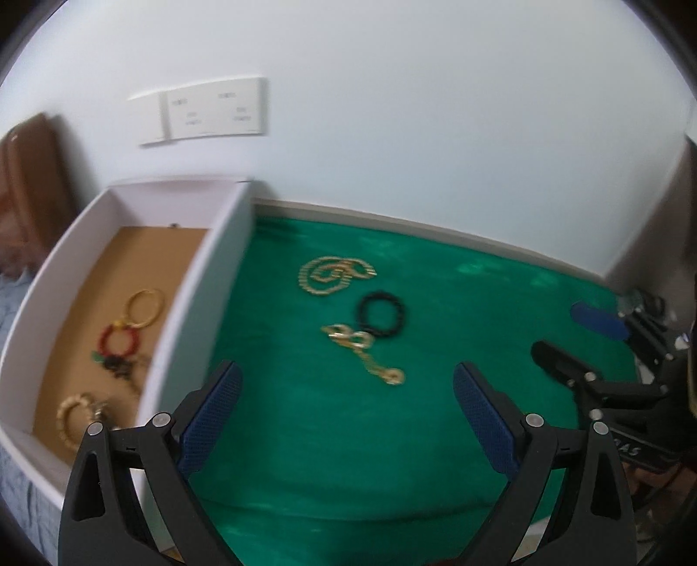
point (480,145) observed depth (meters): 0.328
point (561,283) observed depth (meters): 0.479
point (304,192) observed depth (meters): 0.418
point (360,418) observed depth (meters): 0.282
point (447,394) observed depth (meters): 0.313
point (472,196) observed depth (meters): 0.399
